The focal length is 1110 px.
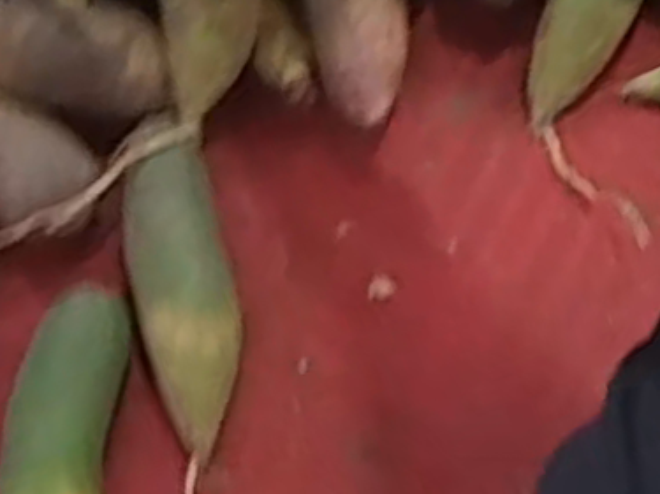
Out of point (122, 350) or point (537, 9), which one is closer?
point (122, 350)

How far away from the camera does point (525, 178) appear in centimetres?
74.6

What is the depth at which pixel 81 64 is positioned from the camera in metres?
0.703

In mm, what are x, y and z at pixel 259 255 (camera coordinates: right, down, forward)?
(-44, 5, 732)

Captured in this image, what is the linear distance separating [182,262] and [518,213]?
0.740ft

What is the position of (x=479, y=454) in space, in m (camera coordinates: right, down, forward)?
(0.092, 0.125, 0.676)

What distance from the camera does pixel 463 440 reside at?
26.76 inches

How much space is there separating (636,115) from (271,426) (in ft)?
1.047

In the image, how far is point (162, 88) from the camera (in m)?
0.720

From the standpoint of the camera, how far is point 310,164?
752mm

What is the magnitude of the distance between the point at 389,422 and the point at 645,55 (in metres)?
0.303

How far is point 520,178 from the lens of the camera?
746 millimetres

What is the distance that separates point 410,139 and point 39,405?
0.951 ft

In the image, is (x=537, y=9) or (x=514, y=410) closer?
(x=514, y=410)

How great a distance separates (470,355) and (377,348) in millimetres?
59

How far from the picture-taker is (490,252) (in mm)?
725

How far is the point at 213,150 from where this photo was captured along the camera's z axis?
0.756 metres

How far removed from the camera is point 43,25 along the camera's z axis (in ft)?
2.171

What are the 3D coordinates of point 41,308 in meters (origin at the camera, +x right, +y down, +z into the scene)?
(-0.177, 0.037, 0.719)

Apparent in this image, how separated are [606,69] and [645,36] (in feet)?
0.115
